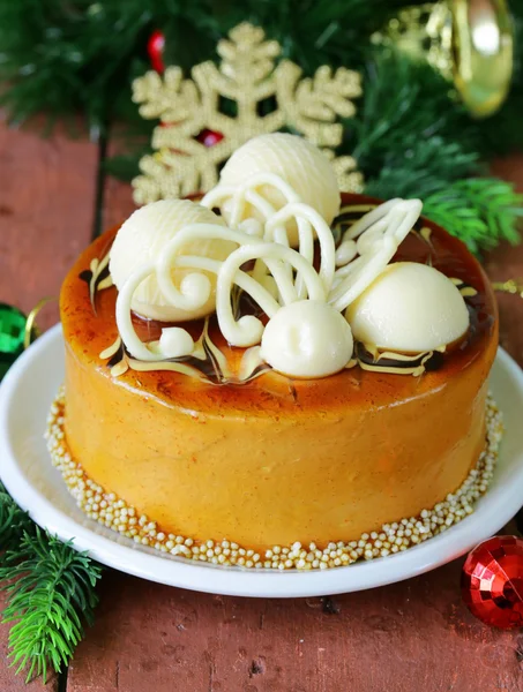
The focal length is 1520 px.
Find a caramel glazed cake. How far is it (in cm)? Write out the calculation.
Position in the image: (276, 373)
Edges: (68, 376), (491, 362)
Apparent size = √((491 - 68)² + (376 - 362)²) = 423 px
Actual size ≈ 16.7 cm
Distance from the camera = focal length · actual size / apparent size = 1520 · 16.7 / 423 = 60.0 cm
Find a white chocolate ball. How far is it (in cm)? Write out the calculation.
Position in the image: (150, 248)
Edges: (150, 317), (176, 200)
Apparent size = √((176 - 150)² + (317 - 200)²) = 120 px
Actual size ≈ 4.8 cm
Distance from the camera = focal length · actual size / apparent size = 1520 · 4.8 / 120 = 60.8 cm
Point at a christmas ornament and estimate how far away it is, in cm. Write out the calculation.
Position in the image: (237, 113)
Edges: (154, 134), (359, 83)
Apparent size = √((359 - 154)² + (134 - 83)²) = 211 px
Actual size ≈ 11.8 cm
Distance from the camera = focal length · actual size / apparent size = 1520 · 11.8 / 211 = 85.0 cm
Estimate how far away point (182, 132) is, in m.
0.844
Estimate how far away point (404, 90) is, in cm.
87.0
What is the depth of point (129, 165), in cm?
90.8
